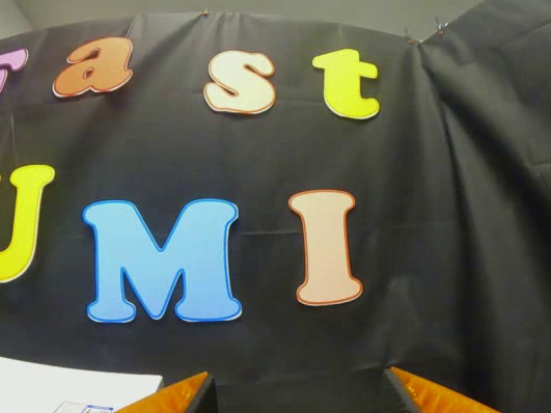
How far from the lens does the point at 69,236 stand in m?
0.632

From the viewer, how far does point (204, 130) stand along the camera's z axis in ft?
2.519

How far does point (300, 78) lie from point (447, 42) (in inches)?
20.69

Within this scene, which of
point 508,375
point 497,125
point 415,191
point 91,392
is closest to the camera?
point 91,392

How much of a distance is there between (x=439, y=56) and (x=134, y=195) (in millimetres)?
1022

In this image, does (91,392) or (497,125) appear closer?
(91,392)

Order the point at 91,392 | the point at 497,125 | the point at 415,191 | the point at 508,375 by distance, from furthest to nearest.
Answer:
the point at 415,191 → the point at 497,125 → the point at 508,375 → the point at 91,392

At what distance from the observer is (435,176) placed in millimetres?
833

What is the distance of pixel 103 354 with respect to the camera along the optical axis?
584 millimetres

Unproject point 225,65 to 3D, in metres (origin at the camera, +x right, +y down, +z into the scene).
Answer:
(-0.139, -0.438, 0.832)

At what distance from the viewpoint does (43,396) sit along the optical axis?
348 millimetres

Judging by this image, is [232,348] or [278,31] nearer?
[232,348]

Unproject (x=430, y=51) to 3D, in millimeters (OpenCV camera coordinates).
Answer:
(521, -630, 955)

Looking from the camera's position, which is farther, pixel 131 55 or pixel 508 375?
pixel 131 55

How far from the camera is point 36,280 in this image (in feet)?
1.921

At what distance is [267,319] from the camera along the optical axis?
2.257 feet

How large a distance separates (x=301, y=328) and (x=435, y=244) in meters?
0.413

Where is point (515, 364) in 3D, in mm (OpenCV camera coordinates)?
(506, 366, 490)

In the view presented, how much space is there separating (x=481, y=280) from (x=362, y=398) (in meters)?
0.435

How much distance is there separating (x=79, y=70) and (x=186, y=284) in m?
0.705

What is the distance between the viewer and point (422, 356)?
67.6 centimetres

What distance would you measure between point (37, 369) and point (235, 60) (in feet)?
3.150

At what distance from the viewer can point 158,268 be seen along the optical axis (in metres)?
0.664
